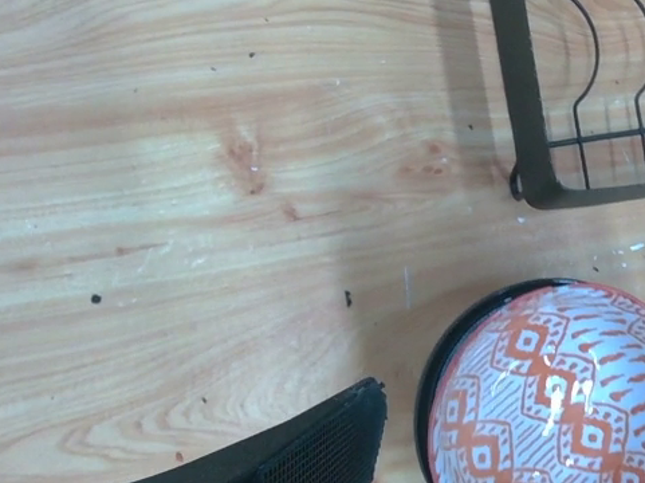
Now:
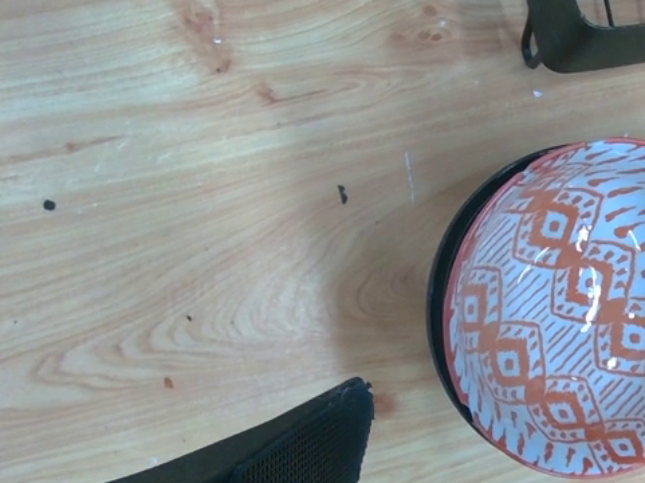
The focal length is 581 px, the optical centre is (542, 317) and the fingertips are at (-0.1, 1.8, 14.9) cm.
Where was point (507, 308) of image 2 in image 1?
[483, 409]
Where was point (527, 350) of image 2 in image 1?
[499, 446]
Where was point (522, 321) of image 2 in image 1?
[495, 420]
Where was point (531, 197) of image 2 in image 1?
[508, 320]
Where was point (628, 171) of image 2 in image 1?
[589, 304]
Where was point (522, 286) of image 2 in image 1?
[497, 390]
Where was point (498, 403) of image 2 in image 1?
out of view
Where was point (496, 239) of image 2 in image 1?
[477, 352]
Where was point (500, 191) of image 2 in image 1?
[486, 314]
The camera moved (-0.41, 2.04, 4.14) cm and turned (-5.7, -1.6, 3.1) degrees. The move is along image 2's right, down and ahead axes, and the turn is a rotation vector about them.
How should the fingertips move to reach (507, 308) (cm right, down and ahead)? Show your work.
Match in image 1: (483, 409)
Lens distortion: small
With the camera's turn undone = (483, 409) rotated by (5.7, 1.6, -3.1) degrees = (503, 353)
Shift in y = 353 - 308 = 45 px
Pixels from centre = 353 - 317 = 36 px
Depth = (focal length * move down - pixels from centre * move ahead) / shift = (581 * 2.04 - 36 * 4.14) / 45 = (1185.24 - 149.04) / 45 = 1036.2 / 45 = 23.0 cm
Right of the camera = (x - centre x) * depth / focal length = (507 - 542) * 23.0 / 581 = -1.4 cm
Down from the camera = (y - centre y) * depth / focal length = (308 - 317) * 23.0 / 581 = -0.4 cm
Offset = (right, down, depth) - fingertips = (-1.4, -0.4, 23.0) - (-0.1, 1.8, 14.9) = (-1.3, -2.2, 8.1) cm
Between the fingers? no
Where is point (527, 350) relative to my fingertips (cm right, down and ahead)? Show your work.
Match in image 1: (499, 446)
Lens distortion: small
With the camera's turn undone = (499, 446) rotated by (5.7, 1.6, -3.1) degrees = (521, 388)
Shift in y = 388 - 350 = 38 px
Pixels from centre = 388 - 317 = 71 px
Depth = (focal length * move down - pixels from centre * move ahead) / shift = (581 * 2.04 - 71 * 4.14) / 38 = (1185.24 - 293.94) / 38 = 891.3 / 38 = 23.5 cm
Right of the camera = (x - centre x) * depth / focal length = (527 - 542) * 23.5 / 581 = -0.6 cm
Down from the camera = (y - centre y) * depth / focal length = (350 - 317) * 23.5 / 581 = 1.3 cm
Offset = (right, down, depth) - fingertips = (-0.6, 1.3, 23.5) - (-0.1, 1.8, 14.9) = (-0.5, -0.5, 8.6) cm
Between the fingers? no
